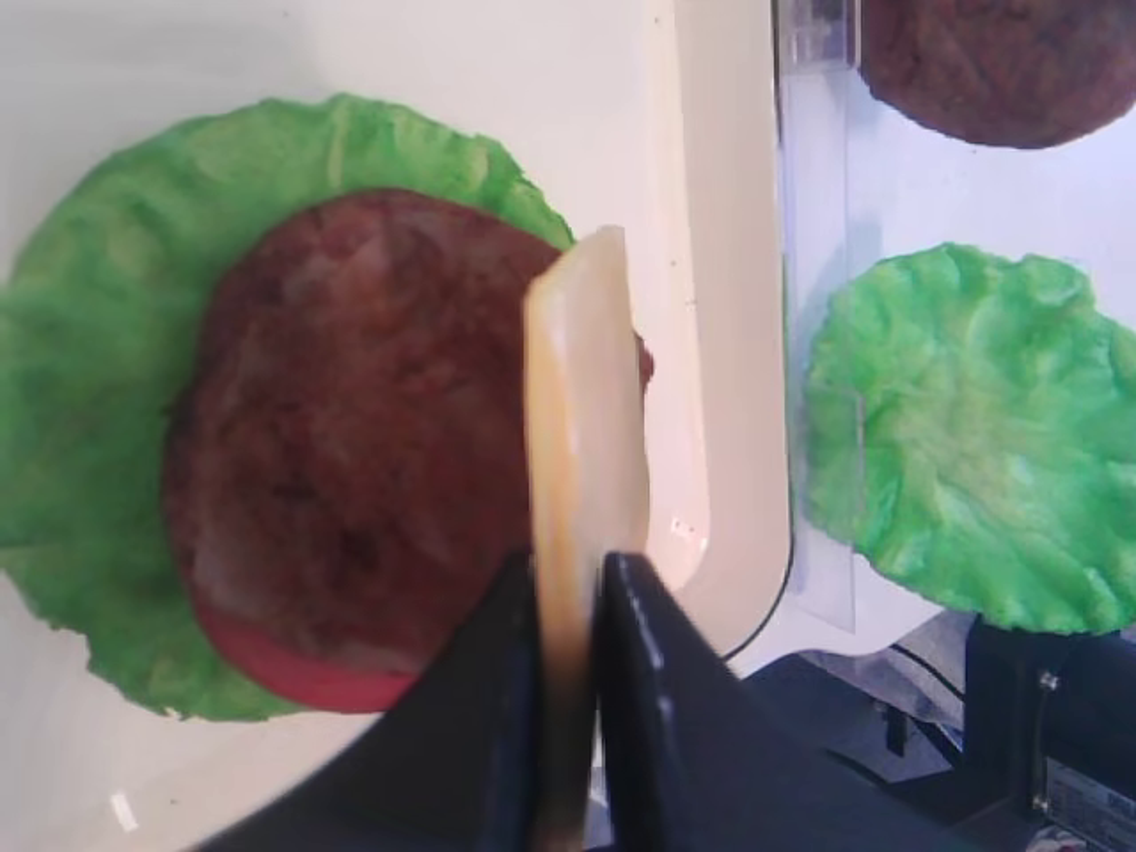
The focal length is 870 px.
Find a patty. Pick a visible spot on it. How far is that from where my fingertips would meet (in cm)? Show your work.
Where the fingertips would meet: at (577, 587), depth: about 12.1 cm
Patty: at (345, 480), depth: about 15.0 cm
Forward = object depth - fingertip depth = 15.0 - 12.1 = 2.9 cm
Right of the fingertips: about -4.0 cm
Down from the fingertips: about -1.2 cm
Distance = sqrt(forward^2 + right^2 + down^2) = sqrt(2.9^2 + (-4.0)^2 + (-1.2)^2) = 5.1 cm
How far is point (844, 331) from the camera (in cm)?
26.8
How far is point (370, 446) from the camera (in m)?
0.151
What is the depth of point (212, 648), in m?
0.163
